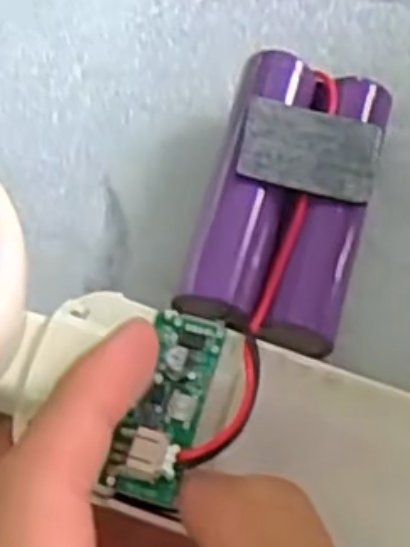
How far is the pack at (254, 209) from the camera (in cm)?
21.4
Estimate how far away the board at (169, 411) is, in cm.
18.3
